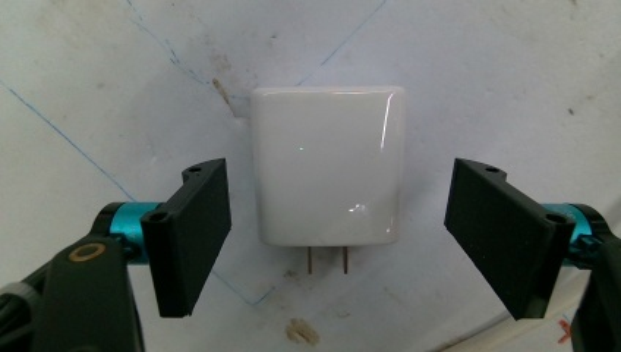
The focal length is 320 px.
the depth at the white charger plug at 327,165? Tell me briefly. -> 96 millimeters, roughly.
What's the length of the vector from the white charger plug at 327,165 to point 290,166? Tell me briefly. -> I get 11 millimeters.
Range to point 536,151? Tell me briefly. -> Estimated at 120 millimeters.
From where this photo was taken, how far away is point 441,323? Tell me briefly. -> It's roughly 136 millimeters from the lens.
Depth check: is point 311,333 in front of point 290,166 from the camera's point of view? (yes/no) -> No.
